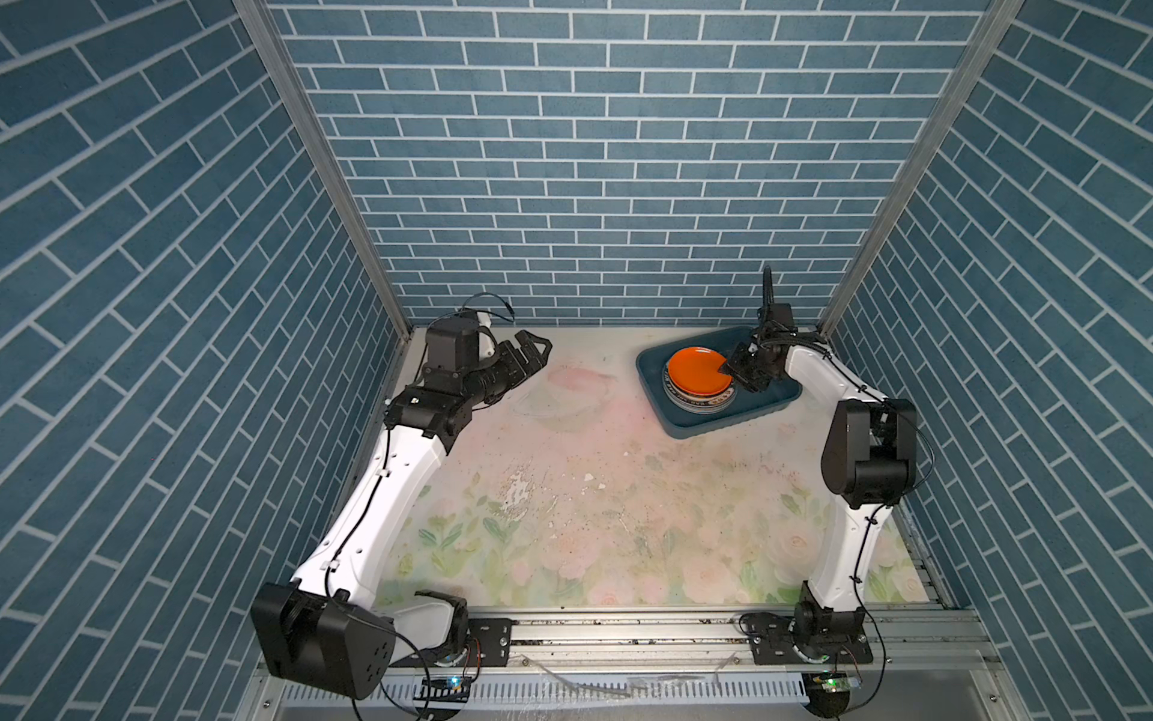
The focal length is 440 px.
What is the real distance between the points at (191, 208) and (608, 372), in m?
0.834
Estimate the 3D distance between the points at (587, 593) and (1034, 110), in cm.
107.5
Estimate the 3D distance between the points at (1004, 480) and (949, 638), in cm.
29.4
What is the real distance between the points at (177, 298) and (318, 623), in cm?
50.1
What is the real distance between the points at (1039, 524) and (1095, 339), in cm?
28.6
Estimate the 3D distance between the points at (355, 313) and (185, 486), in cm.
53.6
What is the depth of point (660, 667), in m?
0.734
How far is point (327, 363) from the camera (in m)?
0.941
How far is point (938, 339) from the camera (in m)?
0.864
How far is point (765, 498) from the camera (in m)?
0.925
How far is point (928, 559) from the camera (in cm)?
89.0
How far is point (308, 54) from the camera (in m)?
0.781
